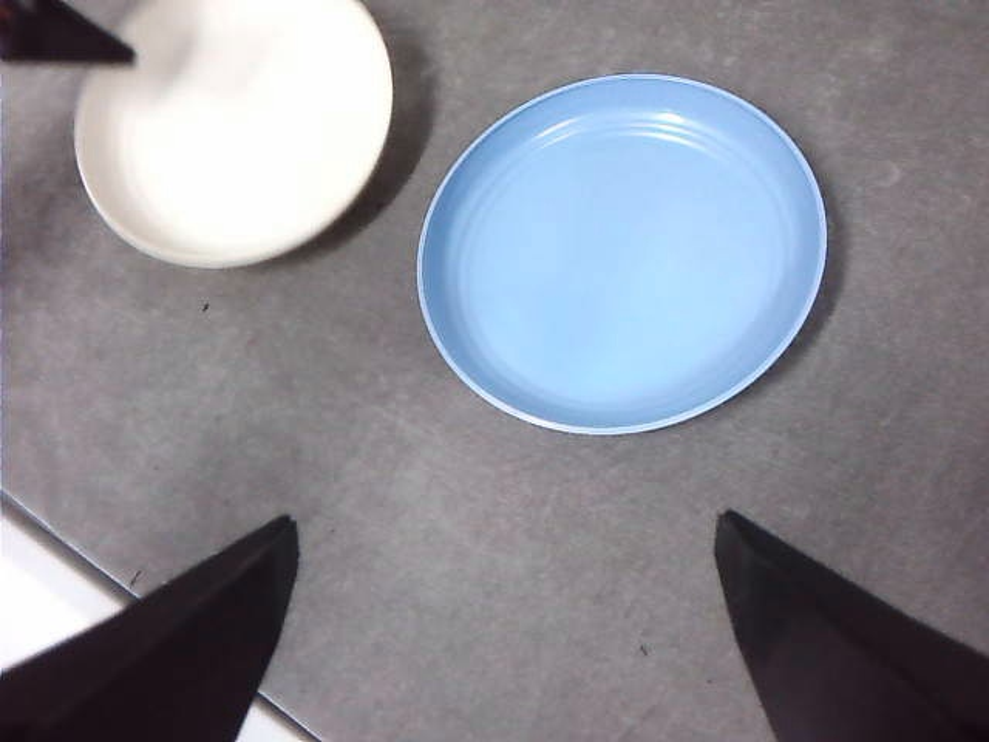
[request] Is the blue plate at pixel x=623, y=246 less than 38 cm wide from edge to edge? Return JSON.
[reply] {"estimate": true}
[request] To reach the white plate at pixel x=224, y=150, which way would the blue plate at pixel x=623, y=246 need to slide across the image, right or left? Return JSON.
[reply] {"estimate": "left"}
